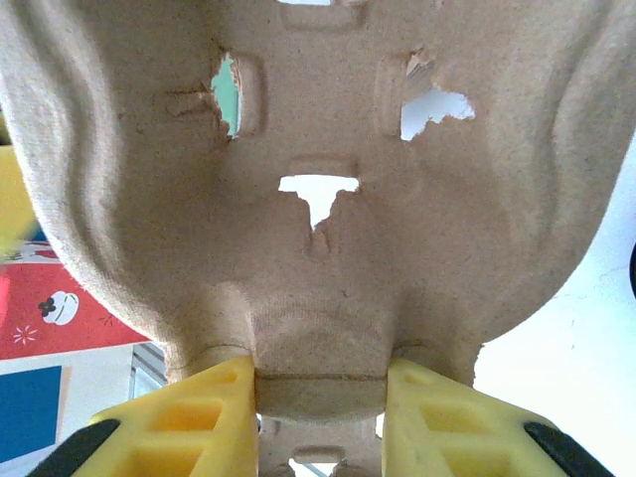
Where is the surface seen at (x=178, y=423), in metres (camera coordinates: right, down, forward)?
(-0.025, 0.034, 0.071)

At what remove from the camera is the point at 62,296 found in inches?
18.05

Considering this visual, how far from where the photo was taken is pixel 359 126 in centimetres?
8.9

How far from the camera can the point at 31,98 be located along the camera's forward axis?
6.3 centimetres

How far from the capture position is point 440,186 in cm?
9.1

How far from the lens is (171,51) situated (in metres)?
0.073

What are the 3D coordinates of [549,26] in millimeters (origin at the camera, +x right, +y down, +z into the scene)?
(40, -36, 66)

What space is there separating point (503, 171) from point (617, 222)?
0.779ft

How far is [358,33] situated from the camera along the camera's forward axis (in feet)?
0.264

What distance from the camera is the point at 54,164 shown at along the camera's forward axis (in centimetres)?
6.7

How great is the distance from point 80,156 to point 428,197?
0.073 metres

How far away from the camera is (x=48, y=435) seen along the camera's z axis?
2.244ft

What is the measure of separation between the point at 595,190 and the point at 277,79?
6.7 cm

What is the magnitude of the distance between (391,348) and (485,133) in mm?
49

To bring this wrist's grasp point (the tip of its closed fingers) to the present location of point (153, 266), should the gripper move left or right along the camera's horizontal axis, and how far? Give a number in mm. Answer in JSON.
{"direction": "left", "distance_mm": 35}

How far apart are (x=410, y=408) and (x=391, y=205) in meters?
0.047

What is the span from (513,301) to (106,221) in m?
0.085

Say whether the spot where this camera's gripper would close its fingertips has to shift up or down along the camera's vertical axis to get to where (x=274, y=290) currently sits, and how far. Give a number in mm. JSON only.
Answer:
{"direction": "up", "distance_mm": 22}

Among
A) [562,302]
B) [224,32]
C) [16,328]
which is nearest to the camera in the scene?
[224,32]

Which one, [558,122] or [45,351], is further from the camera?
[45,351]

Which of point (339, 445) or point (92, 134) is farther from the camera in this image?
point (339, 445)

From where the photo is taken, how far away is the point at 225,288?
8.6 centimetres

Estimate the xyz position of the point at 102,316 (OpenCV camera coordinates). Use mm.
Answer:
(-269, 99, 490)

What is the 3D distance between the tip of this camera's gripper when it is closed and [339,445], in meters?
0.030

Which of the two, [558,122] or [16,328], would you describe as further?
[16,328]

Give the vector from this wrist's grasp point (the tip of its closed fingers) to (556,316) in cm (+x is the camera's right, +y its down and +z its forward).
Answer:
(17.0, 2.2, 18.2)

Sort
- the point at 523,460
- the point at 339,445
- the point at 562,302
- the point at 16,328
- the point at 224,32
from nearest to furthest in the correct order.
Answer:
the point at 523,460 < the point at 224,32 < the point at 339,445 < the point at 562,302 < the point at 16,328
